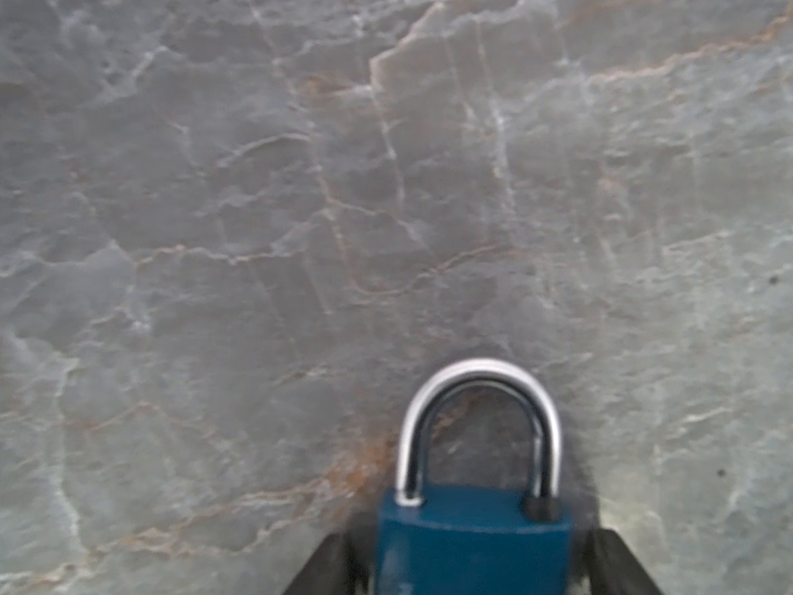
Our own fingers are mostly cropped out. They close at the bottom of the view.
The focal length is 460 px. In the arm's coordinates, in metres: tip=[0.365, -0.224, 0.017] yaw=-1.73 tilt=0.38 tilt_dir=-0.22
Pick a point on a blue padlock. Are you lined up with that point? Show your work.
Blue padlock: at (468, 594)
Where the gripper would land: (459, 566)
Offset right in the image ≈ 0.001 m
Offset up in the image ≈ 0.001 m
Image right, in the arm's axes = (cos(yaw), sin(yaw)) = (cos(-1.73), sin(-1.73)) = (-0.159, -0.987)
Image up, in the arm's axes = (-sin(yaw), cos(yaw)) = (0.987, -0.159)
Move = offset right * image right + offset up * image up = 0.001 * (-0.159, -0.987) + 0.001 * (0.987, -0.159) = (0.001, -0.001) m
Target = tip + move = (0.365, -0.224) + (0.001, -0.001) = (0.366, -0.225) m
Length of the move = sqrt(0.001^2 + (-0.001)^2) = 0.001 m
Lined up (within 0.02 m)? 0.001 < 0.02, so yes
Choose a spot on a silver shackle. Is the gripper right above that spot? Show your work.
Silver shackle: at (481, 370)
Where the gripper would land: (459, 566)
Offset right in the image ≈ 0.004 m
Offset up in the image ≈ 0.038 m
Image right, in the arm's axes = (cos(yaw), sin(yaw)) = (cos(-1.73), sin(-1.73)) = (-0.159, -0.987)
Image up, in the arm's axes = (-sin(yaw), cos(yaw)) = (0.987, -0.159)
Move = offset right * image right + offset up * image up = 0.004 * (-0.159, -0.987) + 0.038 * (0.987, -0.159) = (0.037, -0.010) m
Target = tip + move = (0.365, -0.224) + (0.037, -0.010) = (0.402, -0.234) m
Length of the move = sqrt(0.037^2 + (-0.010)^2) = 0.038 m
Lined up (within 0.02 m)? 0.038 >= 0.02, so no
